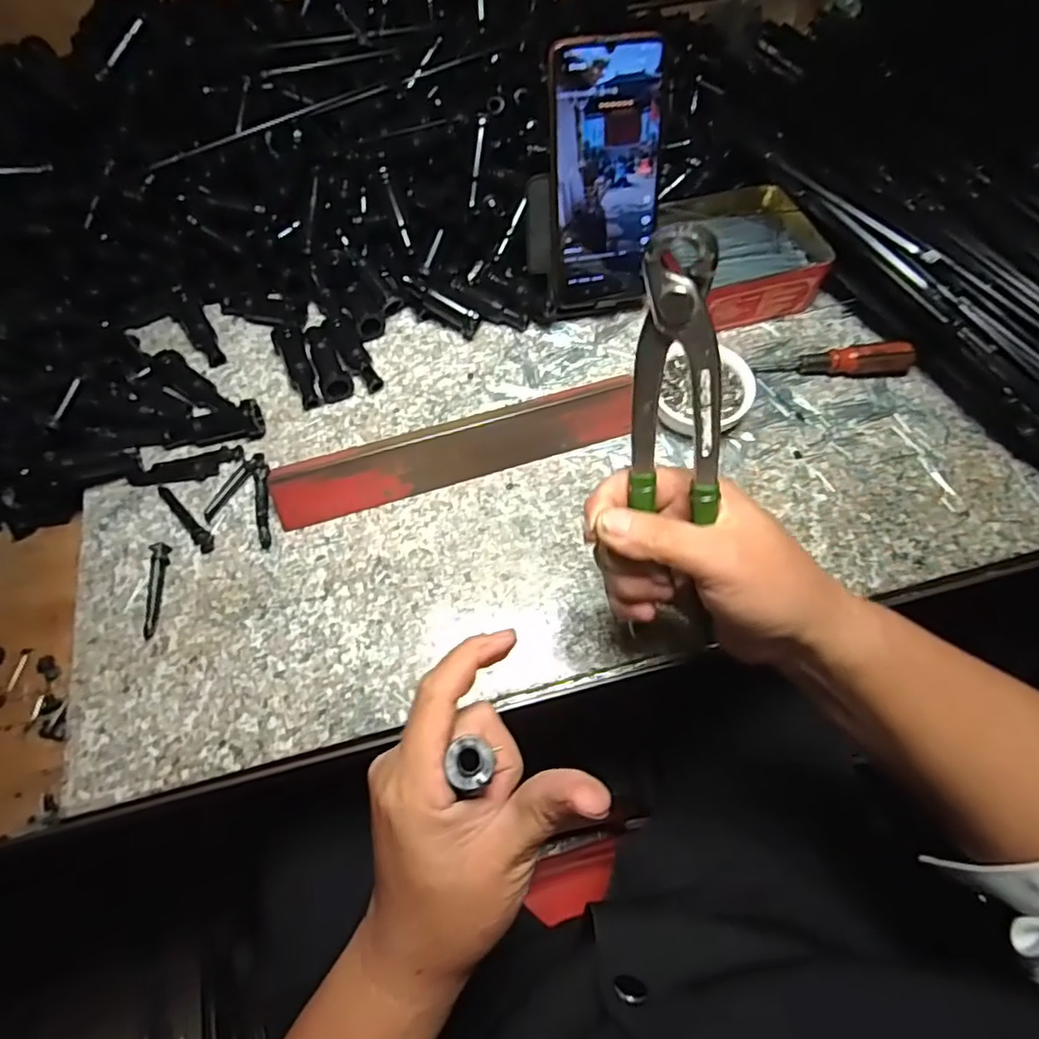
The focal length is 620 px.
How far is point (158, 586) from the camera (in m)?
0.365
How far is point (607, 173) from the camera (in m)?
0.423
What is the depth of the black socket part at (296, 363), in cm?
45.0
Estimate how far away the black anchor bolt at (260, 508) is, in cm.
40.1
